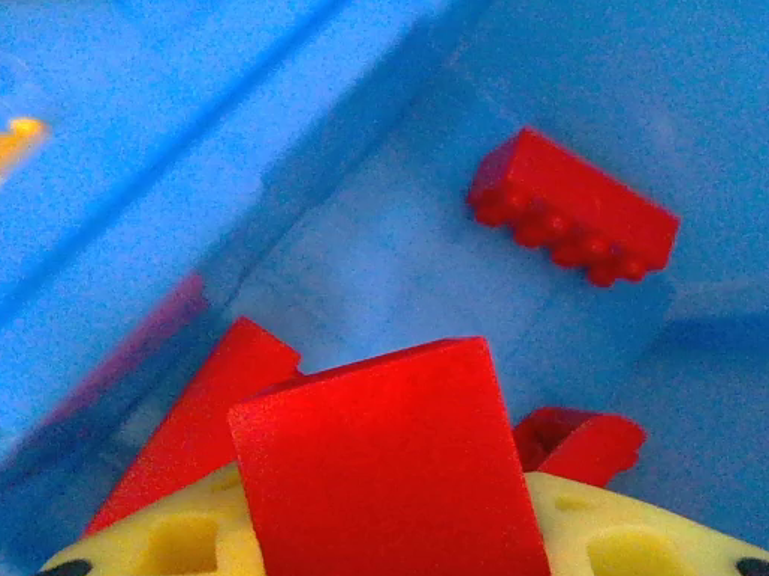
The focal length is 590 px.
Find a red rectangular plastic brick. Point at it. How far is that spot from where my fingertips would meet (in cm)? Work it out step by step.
Where the fingertips would meet: pixel (413, 498), depth ≈ 9.3 cm
Red rectangular plastic brick: pixel (389, 506), depth ≈ 6.4 cm
Forward = object depth − fingertip depth = 6.4 − 9.3 = -2.9 cm
Right of the fingertips ≈ -0.3 cm
Down from the fingertips ≈ -1.0 cm
Total distance = √(forward² + right² + down²) = √((-2.9)² + (-0.3)² + (-1.0)²) = 3.1 cm
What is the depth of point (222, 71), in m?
0.08
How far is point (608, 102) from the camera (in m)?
0.18
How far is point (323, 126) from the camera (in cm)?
8.6
